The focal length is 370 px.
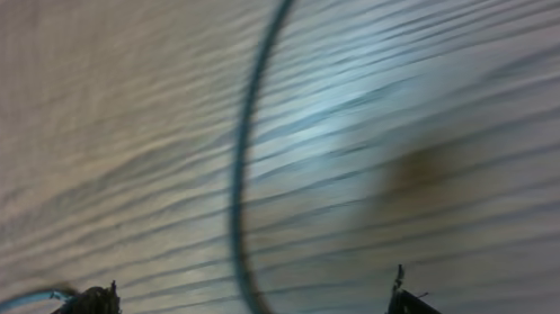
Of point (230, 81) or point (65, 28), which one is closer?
point (230, 81)

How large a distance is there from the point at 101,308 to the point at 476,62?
0.462ft

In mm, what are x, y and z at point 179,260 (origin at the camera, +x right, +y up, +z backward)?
(-47, -49, -167)

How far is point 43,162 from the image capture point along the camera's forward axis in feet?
0.605

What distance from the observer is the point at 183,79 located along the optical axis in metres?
0.162

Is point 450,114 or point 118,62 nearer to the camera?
point 450,114

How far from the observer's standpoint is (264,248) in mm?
156

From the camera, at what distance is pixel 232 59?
15.7cm

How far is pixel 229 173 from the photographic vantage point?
6.26 inches

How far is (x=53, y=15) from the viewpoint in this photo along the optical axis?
179mm

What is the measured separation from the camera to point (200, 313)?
0.544 feet

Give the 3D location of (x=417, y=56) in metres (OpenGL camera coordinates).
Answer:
(0.050, 0.037, -0.139)

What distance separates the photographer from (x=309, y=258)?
0.152 metres

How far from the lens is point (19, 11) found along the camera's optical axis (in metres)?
0.184

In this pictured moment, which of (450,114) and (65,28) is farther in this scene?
(65,28)

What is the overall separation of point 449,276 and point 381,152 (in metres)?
0.053

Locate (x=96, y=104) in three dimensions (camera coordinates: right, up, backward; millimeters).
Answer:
(-90, 26, -174)

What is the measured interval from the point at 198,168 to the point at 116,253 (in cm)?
6.4

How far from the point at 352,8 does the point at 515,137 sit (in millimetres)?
75

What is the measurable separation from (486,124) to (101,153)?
0.166 meters

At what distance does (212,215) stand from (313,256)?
4.8 cm
